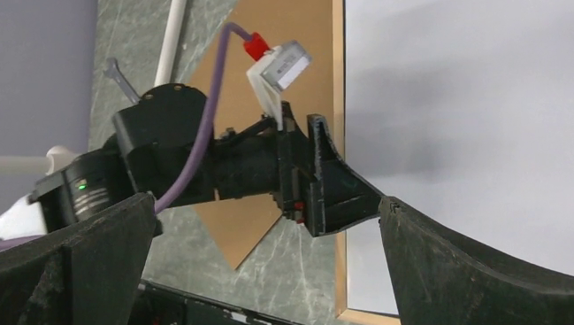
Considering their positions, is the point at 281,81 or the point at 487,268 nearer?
the point at 487,268

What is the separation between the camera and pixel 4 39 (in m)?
0.75

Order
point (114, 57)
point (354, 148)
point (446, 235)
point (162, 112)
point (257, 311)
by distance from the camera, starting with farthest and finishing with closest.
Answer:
point (114, 57) → point (257, 311) → point (354, 148) → point (162, 112) → point (446, 235)

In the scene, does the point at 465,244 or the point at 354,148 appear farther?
the point at 354,148

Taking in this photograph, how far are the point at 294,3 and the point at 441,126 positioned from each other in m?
0.28

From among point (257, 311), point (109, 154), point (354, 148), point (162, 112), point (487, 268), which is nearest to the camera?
point (487, 268)

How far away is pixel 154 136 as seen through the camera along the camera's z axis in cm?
25.9

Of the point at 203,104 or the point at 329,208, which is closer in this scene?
the point at 203,104

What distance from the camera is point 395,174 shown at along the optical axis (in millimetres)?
458

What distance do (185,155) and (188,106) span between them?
0.116ft

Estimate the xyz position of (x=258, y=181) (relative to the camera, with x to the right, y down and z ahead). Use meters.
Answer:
(-0.025, 0.017, 0.339)

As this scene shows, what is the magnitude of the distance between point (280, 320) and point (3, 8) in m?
0.81

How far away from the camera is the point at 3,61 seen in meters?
0.75

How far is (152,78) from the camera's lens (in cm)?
74.2

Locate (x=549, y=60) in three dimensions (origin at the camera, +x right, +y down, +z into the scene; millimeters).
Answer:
(258, -100, 375)

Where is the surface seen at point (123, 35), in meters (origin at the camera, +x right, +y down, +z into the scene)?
(-0.355, -0.274, 0.814)

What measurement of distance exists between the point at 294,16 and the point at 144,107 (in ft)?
1.15

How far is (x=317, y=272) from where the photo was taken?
0.51m

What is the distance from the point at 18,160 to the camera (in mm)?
533

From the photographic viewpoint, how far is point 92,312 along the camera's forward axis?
99mm

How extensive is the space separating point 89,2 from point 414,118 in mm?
834

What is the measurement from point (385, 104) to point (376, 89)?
23mm

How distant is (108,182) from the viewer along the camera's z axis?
302 millimetres
